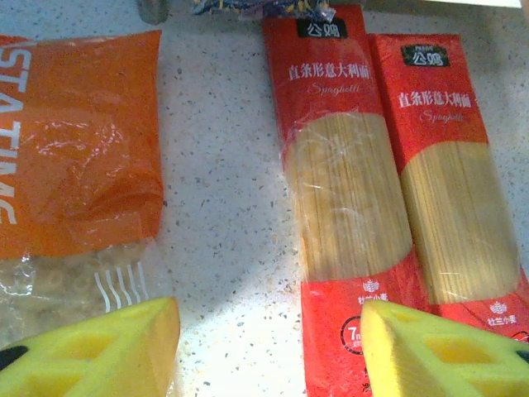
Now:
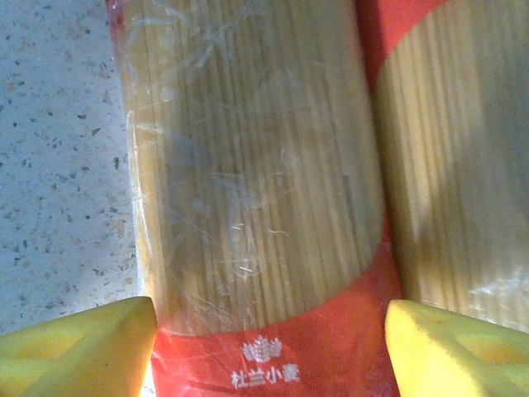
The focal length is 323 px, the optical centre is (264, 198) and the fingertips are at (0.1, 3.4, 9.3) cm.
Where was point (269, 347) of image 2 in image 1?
[374, 285]
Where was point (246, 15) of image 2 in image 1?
[355, 143]
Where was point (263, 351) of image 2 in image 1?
[371, 287]
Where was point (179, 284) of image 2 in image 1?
[332, 255]
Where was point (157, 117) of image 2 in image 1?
[315, 181]
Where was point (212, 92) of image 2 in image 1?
[341, 172]
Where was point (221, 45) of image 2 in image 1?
[345, 154]
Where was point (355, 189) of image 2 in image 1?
[400, 218]
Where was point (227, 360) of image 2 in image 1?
[356, 291]
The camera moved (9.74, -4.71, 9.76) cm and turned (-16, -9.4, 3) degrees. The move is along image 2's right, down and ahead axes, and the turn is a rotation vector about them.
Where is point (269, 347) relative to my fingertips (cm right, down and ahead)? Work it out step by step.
In image 1: (374, 285)
Lens distortion: small
With the camera's turn undone = (374, 285) rotated by (16, 9.4, -3) degrees = (435, 188)
Disparity in x = 435 - 269 = 166 px
Pixels from centre = 435 - 264 = 171 px
Depth = (focal length × move right - pixels from centre × move ahead) / disparity = (323 × 9.74 - 171 × 9.76) / 166 = (3146.02 - 1668.96) / 166 = 1477.06 / 166 = 8.9 cm
Right of the camera = (x - centre x) × depth / focal length = (269 - 264) × 8.9 / 323 = 0.1 cm
Down from the camera = (y - centre y) × depth / focal length = (347 - 198) × 8.9 / 323 = 4.1 cm
Offset = (right, down, depth) - fingertips = (0.1, 4.1, 8.9) - (0.1, 3.4, 9.3) = (0.0, 0.7, -0.4) cm
If I closed now, would that point be between the fingertips? yes
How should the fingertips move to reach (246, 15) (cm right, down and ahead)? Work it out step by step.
In image 1: (355, 143)
Lens distortion: small
With the camera's turn undone = (355, 143) rotated by (16, 9.4, -3) degrees = (422, 28)
Disparity in x = 422 - 246 = 176 px
Pixels from centre = 422 - 264 = 158 px
Depth = (focal length × move right - pixels from centre × move ahead) / disparity = (323 × 9.74 - 158 × 9.76) / 176 = (3146.02 - 1542.08) / 176 = 1603.94 / 176 = 9.1 cm
Right of the camera = (x - centre x) × depth / focal length = (246 - 264) × 9.1 / 323 = -0.5 cm
Down from the camera = (y - centre y) × depth / focal length = (15 - 198) × 9.1 / 323 = -5.2 cm
Offset = (right, down, depth) - fingertips = (-0.5, -5.2, 9.1) - (0.1, 3.4, 9.3) = (-0.6, -8.6, -0.2) cm
If I closed now, would that point be between the fingertips? no
